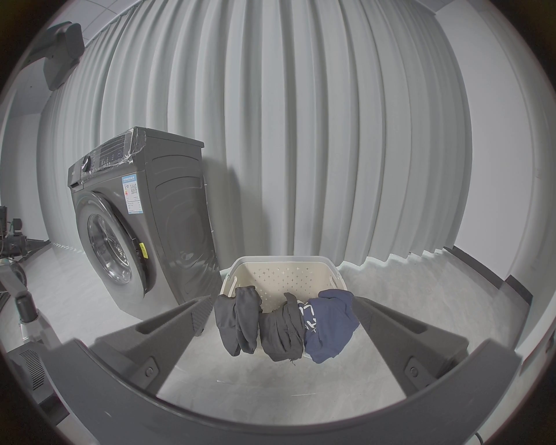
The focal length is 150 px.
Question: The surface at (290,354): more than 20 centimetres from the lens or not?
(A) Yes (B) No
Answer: A

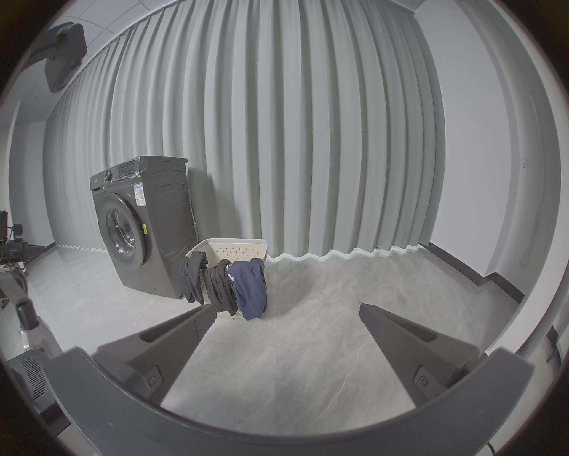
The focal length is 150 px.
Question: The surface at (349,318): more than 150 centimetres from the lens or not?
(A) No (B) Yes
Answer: A

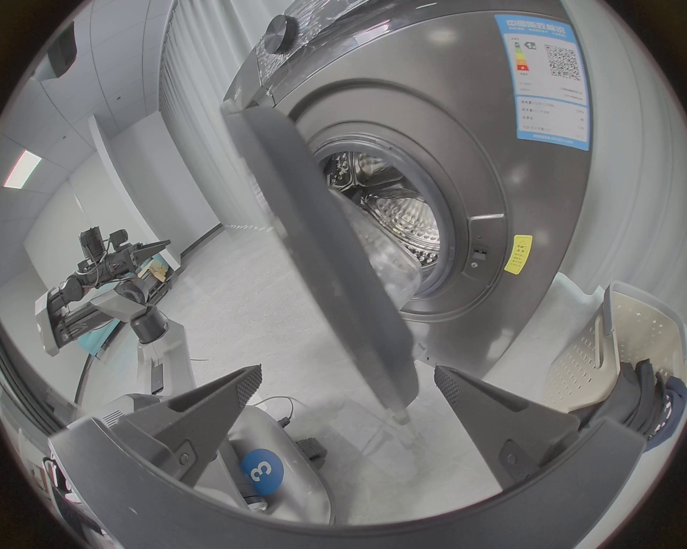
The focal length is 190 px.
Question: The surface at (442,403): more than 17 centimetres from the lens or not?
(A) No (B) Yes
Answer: B

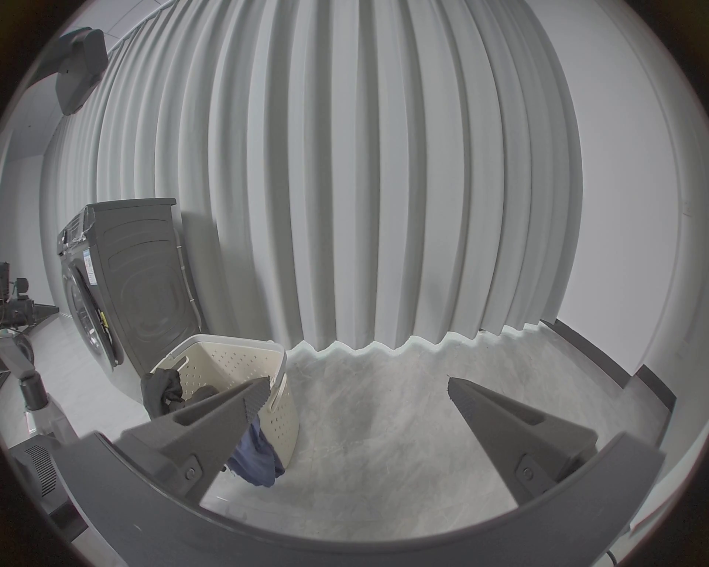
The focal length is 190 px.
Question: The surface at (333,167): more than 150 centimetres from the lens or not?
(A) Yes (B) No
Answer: B

